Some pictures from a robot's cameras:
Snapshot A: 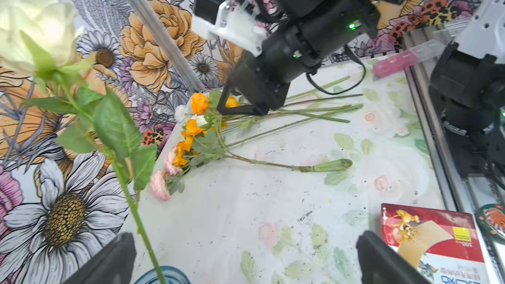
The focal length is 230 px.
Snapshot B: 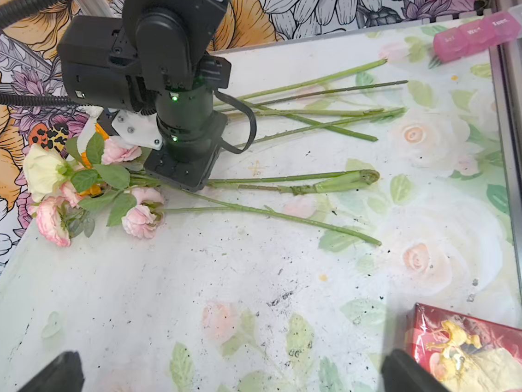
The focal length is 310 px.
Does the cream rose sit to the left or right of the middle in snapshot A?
left
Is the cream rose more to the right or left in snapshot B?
right
